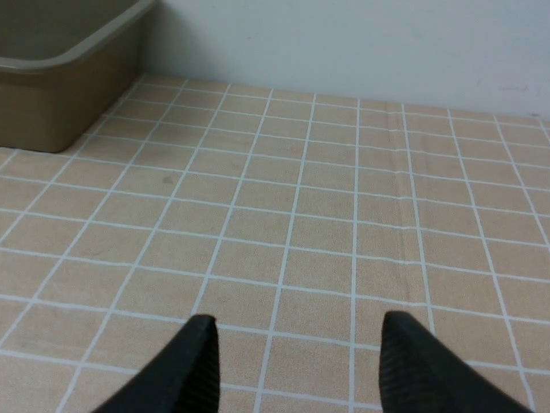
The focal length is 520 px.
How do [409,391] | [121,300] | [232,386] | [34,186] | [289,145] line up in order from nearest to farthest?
1. [409,391]
2. [232,386]
3. [121,300]
4. [34,186]
5. [289,145]

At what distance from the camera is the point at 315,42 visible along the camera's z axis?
1.792 feet

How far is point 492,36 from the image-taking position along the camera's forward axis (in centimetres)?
51.5

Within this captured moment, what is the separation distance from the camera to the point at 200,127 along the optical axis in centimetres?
49.8

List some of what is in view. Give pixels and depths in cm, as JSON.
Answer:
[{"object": "box", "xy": [14, 98], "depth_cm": 39.9}]

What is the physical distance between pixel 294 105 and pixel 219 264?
0.252 meters

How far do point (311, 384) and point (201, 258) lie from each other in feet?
0.385

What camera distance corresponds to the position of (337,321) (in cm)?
31.2

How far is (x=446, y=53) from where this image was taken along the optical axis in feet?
1.743

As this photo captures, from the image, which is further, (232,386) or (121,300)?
(121,300)

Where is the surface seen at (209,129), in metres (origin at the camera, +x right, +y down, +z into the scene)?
(-0.062, -0.073, 0.495)

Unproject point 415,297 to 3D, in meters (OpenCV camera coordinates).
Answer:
(0.090, 0.058, 0.332)

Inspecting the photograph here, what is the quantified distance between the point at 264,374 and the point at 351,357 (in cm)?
5.1

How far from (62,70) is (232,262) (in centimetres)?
18.6

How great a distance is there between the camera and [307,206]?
1.330 ft

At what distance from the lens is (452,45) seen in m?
0.525

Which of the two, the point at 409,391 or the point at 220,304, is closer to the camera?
the point at 409,391

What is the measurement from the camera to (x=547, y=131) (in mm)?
536
